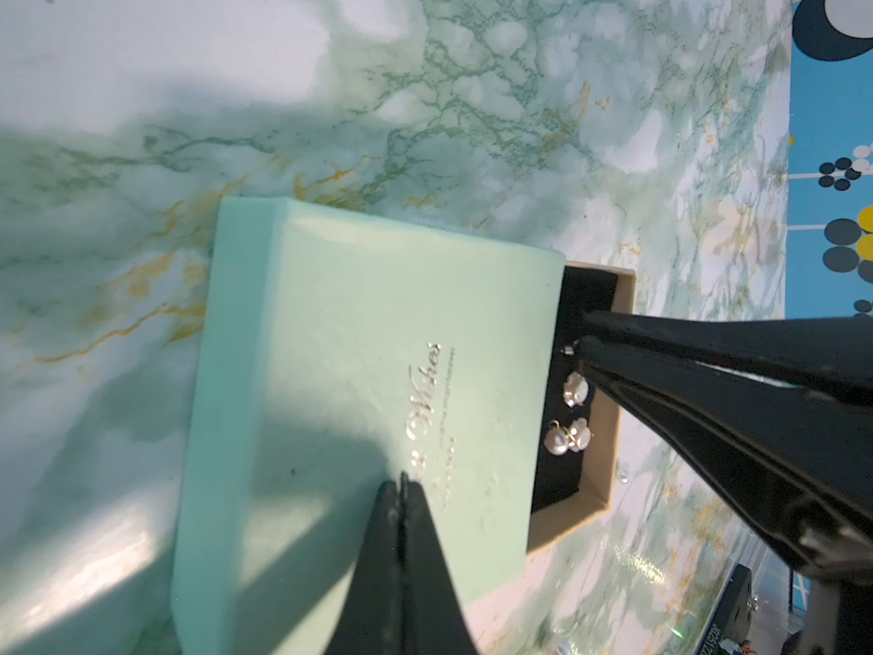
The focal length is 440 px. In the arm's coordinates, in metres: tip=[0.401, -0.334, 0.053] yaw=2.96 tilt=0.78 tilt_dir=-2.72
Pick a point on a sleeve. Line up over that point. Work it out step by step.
Sleeve: pixel (354, 349)
Going straight down, the gripper lands at: (302, 448)
Error right in the image ≈ -0.007 m (measured parallel to the ground, though from here the point appears right of the landing spot)
Error up in the image ≈ 0.033 m
Image right, in the arm's axes = (cos(yaw), sin(yaw)) = (cos(2.96), sin(2.96)) = (-0.984, 0.181)
Image up, in the arm's axes = (-sin(yaw), cos(yaw)) = (-0.181, -0.984)
Move = error right * image right + error up * image up = -0.007 * (-0.984, 0.181) + 0.033 * (-0.181, -0.984) = (0.001, -0.034) m
Target = tip + move = (0.401, -0.334) + (0.001, -0.034) = (0.402, -0.368) m
Length of the move = sqrt(0.001^2 + (-0.034)^2) = 0.034 m
Lined up before moving (within 0.02 m)? 0.034 >= 0.02, so no
